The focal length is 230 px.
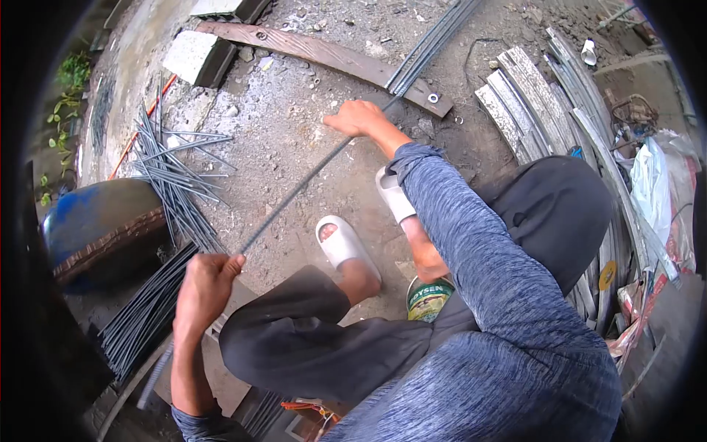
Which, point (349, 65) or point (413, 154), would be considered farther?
point (349, 65)

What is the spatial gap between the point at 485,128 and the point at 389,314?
2.237ft

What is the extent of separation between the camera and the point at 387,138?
351mm

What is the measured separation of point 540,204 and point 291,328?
0.345m

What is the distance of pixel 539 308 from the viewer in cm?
14.2

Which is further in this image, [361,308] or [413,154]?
[361,308]

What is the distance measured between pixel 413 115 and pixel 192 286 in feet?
2.006

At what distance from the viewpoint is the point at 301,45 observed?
1.593 ft

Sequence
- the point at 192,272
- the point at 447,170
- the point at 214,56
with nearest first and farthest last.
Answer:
the point at 192,272 → the point at 447,170 → the point at 214,56

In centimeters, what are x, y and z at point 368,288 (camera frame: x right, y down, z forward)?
(0.8, 18.7, 61.8)

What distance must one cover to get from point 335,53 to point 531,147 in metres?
0.590

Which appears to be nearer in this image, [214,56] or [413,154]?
[413,154]

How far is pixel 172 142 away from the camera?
27.01 inches

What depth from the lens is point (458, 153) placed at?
1.885 ft

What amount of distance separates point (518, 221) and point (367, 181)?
1.531 feet

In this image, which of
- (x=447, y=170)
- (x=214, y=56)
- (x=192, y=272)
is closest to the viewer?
(x=192, y=272)

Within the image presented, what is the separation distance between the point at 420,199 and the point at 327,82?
49.6 centimetres

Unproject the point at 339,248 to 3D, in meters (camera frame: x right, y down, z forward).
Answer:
(-0.075, 0.079, 0.664)

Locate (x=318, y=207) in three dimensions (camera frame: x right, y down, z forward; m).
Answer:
(-0.147, -0.046, 0.697)

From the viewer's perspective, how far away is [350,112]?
15.89 inches

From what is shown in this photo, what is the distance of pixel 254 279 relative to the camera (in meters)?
0.818

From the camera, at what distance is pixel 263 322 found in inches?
10.56

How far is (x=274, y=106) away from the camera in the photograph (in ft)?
2.051
